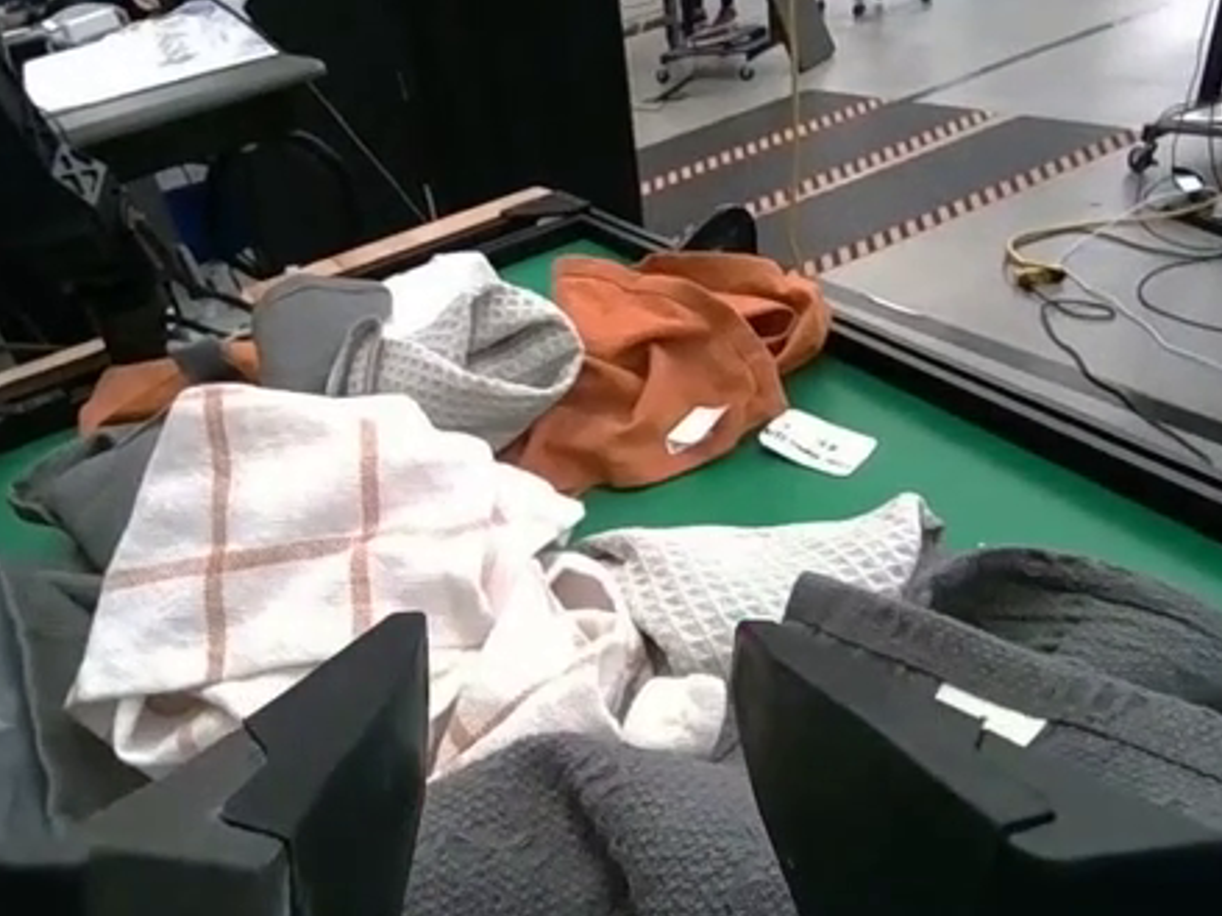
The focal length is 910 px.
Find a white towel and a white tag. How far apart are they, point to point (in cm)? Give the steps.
White towel: at (332, 516), depth ≈ 32.1 cm
White tag: at (819, 446), depth ≈ 45.2 cm
Difference across the image ≈ 22.1 cm
Depth difference = 45.2 - 32.1 = 13.1 cm
Distance = √(difference across the image² + depth difference²) = √(22.1² + 13.1²) = 25.7 cm
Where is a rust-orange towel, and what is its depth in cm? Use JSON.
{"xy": [702, 324], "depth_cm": 47.4}
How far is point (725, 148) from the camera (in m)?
3.695
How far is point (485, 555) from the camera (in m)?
0.312
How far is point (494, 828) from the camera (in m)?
0.162
